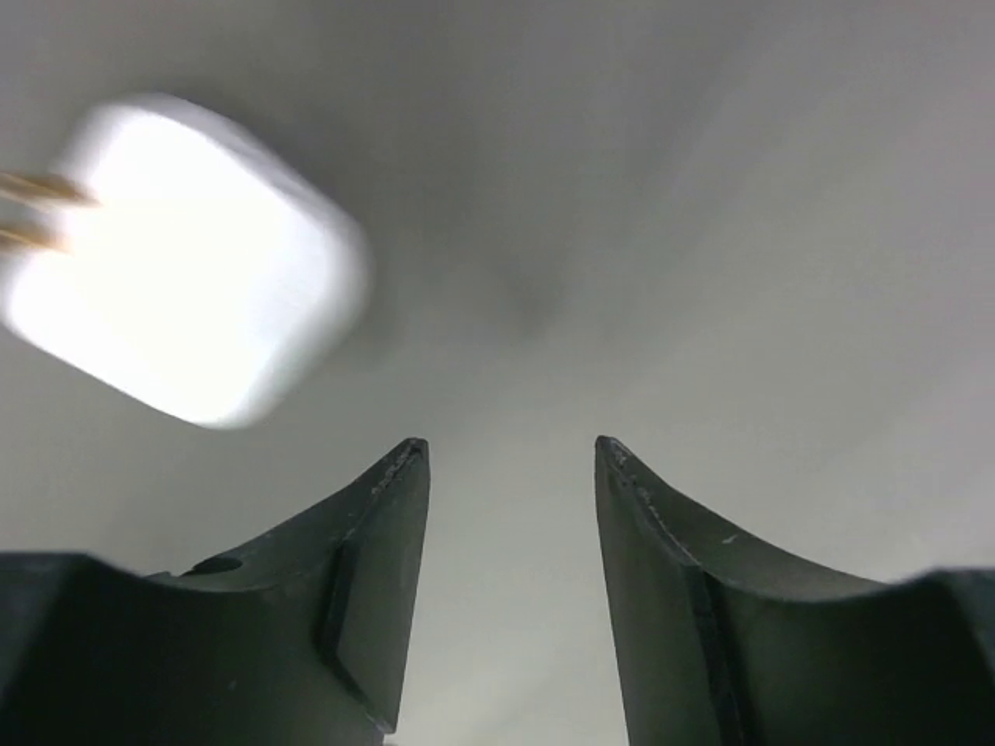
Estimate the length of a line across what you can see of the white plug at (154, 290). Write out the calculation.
Actual span ≈ 6.7 cm
Opposite edges: (89, 372), (267, 152)
Span in the image = √((267 − 89)² + (372 − 152)²) = 283 px
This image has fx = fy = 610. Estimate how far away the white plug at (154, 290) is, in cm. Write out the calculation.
Distance from the camera = focal length × actual span ÷ span in the image = 610 × 6.7 ÷ 283 = 14.4 cm
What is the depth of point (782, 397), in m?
0.194
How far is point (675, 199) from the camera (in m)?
0.154
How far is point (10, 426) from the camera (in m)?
0.167
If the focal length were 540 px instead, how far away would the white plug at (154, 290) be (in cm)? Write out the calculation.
Distance from the camera = focal length × actual span ÷ span in the image = 540 × 6.7 ÷ 283 = 12.8 cm
